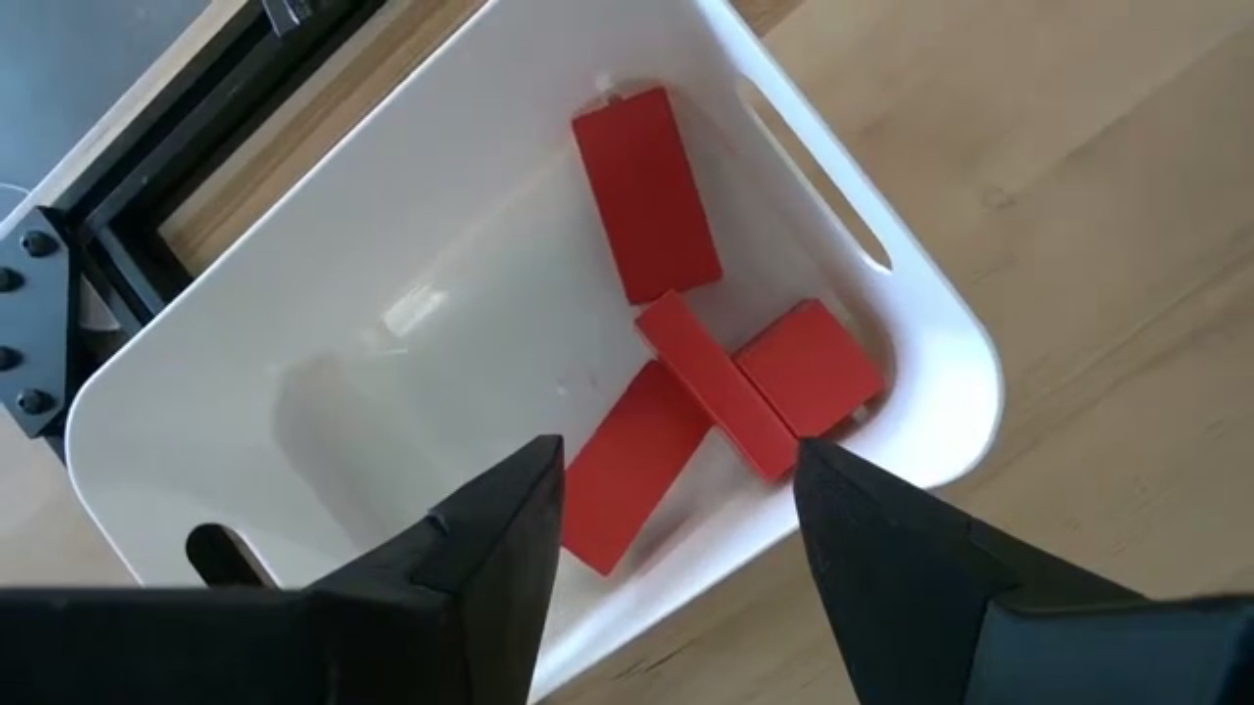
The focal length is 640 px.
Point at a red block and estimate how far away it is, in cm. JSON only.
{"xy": [637, 167], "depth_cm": 19.5}
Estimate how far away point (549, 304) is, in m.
0.219
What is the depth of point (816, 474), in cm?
9.5
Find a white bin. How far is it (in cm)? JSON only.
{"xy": [402, 333], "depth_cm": 22.8}
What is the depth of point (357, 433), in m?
0.232
